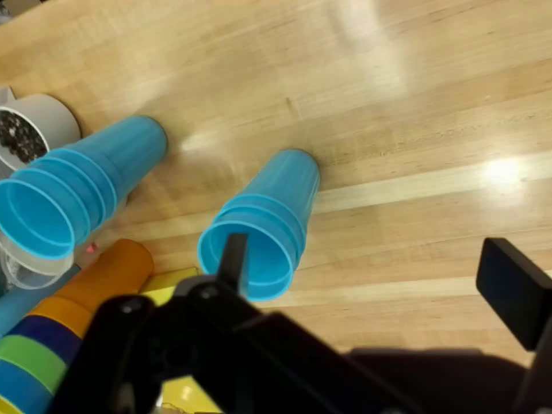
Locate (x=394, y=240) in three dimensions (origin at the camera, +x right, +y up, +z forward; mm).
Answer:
(127, -35, 447)

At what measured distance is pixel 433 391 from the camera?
8.3 centimetres

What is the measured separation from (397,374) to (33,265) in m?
0.474

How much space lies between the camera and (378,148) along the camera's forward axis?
1.307 ft

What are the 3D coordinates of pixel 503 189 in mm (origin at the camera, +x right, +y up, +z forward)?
(210, 16, 383)

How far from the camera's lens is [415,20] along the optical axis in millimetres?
334

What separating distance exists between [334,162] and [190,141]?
0.518 ft

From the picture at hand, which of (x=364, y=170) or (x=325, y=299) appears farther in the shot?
(x=325, y=299)

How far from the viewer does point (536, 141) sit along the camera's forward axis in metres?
0.353

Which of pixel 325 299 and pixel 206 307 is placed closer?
pixel 206 307

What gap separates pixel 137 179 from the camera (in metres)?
0.425

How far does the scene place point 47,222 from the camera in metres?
0.382

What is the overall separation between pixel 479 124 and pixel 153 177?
0.352 m

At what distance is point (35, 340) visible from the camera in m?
0.416

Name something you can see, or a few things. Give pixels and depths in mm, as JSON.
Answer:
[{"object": "white cup", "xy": [50, 117], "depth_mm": 460}]

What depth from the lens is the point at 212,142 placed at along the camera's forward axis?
452 millimetres

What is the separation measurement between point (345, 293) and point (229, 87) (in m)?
0.275

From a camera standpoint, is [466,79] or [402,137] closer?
[466,79]
